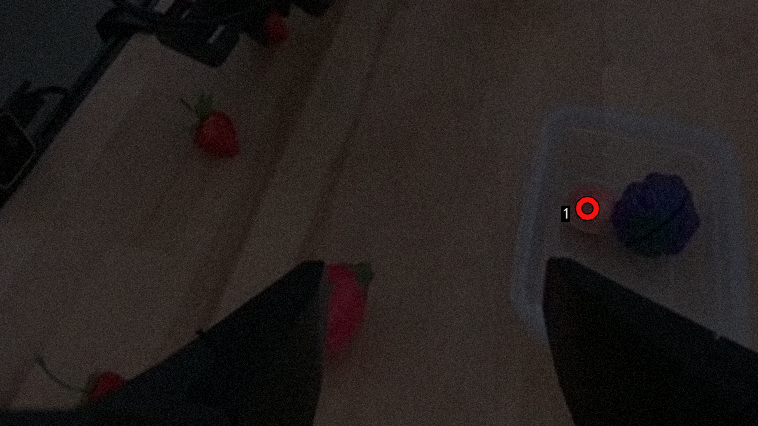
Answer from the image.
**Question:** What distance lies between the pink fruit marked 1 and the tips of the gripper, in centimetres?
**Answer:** It's 30.5 centimeters.

